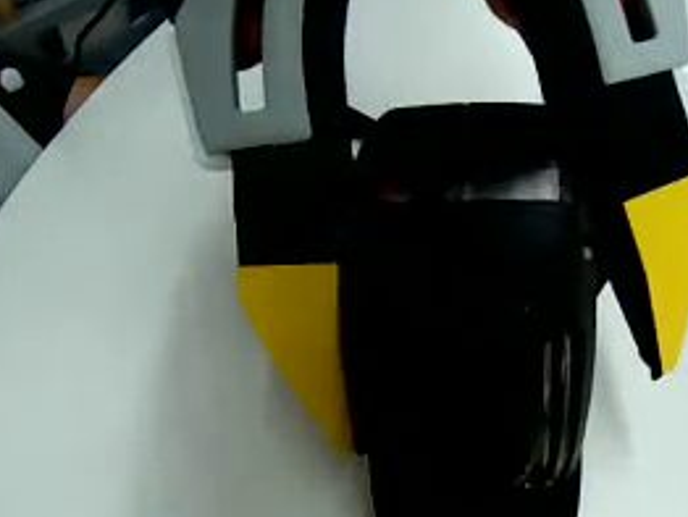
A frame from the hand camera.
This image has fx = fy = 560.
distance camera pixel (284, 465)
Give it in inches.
6.0 inches.
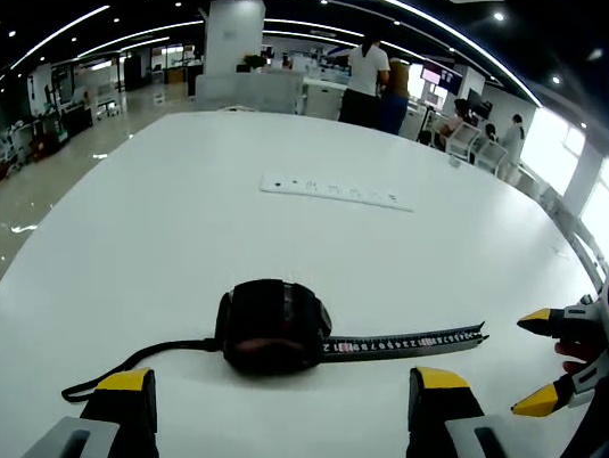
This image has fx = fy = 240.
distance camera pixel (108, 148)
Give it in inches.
85.0 inches.
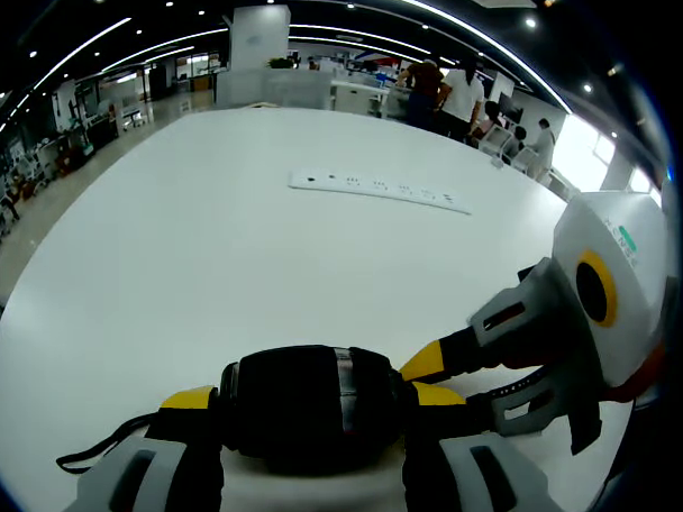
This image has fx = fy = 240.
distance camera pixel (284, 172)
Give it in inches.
13.4 inches.
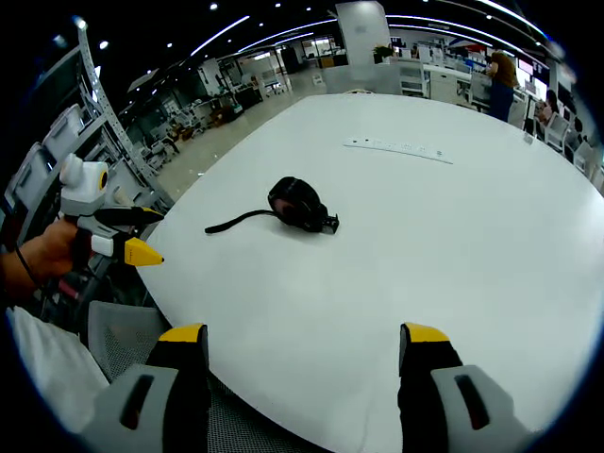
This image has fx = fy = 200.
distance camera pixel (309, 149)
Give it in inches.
20.6 inches.
